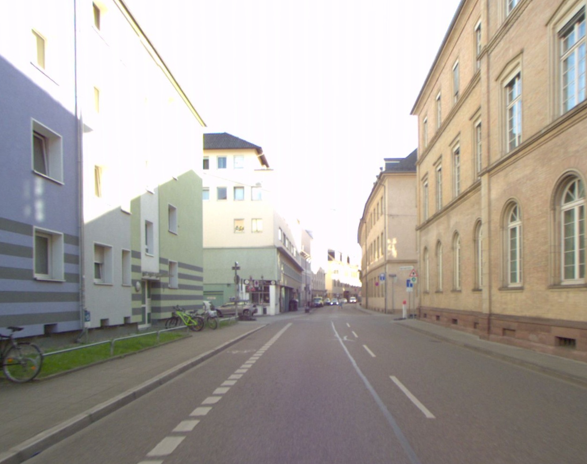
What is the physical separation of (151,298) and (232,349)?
6499mm

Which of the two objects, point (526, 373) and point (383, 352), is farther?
point (383, 352)

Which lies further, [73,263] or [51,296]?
[73,263]

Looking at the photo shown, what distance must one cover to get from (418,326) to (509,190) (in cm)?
1099

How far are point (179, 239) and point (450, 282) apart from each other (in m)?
13.7

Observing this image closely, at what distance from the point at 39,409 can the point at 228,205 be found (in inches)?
1398

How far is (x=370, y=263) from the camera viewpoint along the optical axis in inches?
2164

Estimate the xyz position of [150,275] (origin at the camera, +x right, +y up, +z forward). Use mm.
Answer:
(-6031, -1910, 18415)

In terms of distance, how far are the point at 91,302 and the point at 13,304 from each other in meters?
3.46

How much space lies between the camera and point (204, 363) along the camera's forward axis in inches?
448

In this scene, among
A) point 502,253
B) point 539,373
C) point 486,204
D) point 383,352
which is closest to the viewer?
point 539,373

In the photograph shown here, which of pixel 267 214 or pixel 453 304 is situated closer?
pixel 453 304

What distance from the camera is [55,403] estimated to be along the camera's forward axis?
21.4 feet

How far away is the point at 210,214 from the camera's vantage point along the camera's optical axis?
135ft

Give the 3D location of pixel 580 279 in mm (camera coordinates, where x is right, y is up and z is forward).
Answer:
(7013, -1187, 10161)

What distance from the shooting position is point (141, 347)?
40.8ft

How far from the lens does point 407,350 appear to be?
13.3 meters

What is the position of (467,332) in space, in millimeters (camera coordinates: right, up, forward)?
(7281, -4227, 17237)

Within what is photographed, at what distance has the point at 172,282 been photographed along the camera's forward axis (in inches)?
863

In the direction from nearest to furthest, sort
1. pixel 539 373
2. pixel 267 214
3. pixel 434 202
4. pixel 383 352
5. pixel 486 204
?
pixel 539 373 → pixel 383 352 → pixel 486 204 → pixel 434 202 → pixel 267 214

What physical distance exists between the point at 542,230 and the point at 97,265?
14.0 meters

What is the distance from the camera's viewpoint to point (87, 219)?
45.9 ft

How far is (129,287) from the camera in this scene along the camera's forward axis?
16.2m
